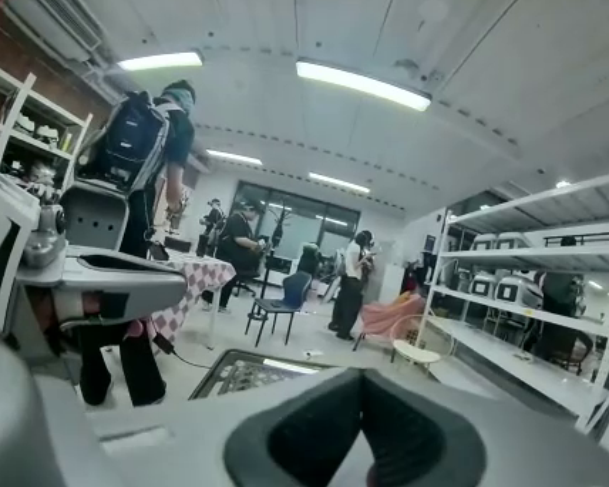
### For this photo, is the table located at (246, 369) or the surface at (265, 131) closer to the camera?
table located at (246, 369)

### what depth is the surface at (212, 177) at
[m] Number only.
5.55

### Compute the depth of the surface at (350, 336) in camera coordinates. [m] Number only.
2.87

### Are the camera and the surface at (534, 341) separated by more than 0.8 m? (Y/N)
Y.

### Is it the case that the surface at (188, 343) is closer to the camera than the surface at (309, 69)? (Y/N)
N.

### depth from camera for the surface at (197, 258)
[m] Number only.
1.73

